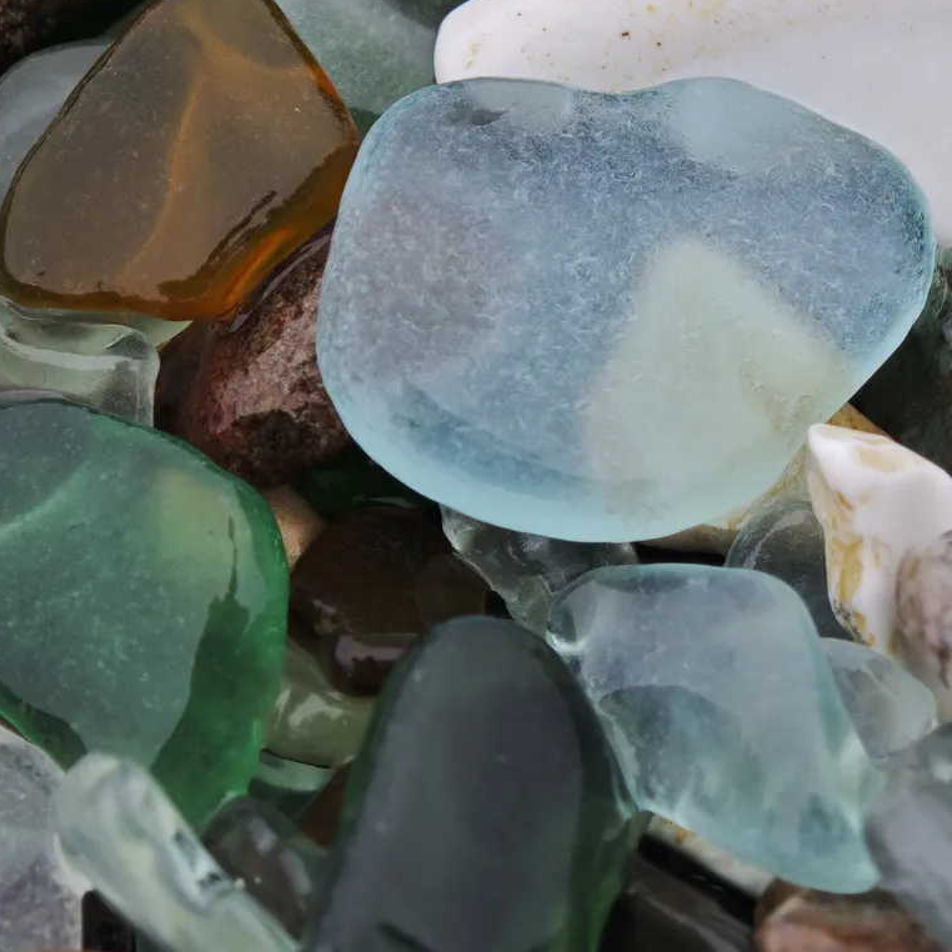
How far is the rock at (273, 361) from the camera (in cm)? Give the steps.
Opposite edges: (294, 257), (292, 481)
True span ≈ 1.9 cm
Span in pixels = √((294 − 292)² + (481 − 257)²) = 224 px
Focal length ≈ 3120 px
Depth = focal length × true span ÷ span in pixels = 3120 × 1.9 ÷ 224 = 26.5 cm
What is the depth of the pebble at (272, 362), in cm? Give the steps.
Opposite edges: (292, 259), (290, 482)
True span ≈ 1.9 cm
Span in pixels = √((292 − 290)² + (482 − 259)²) = 223 px
Depth = focal length × true span ÷ span in pixels = 3120 × 1.9 ÷ 223 = 26.6 cm
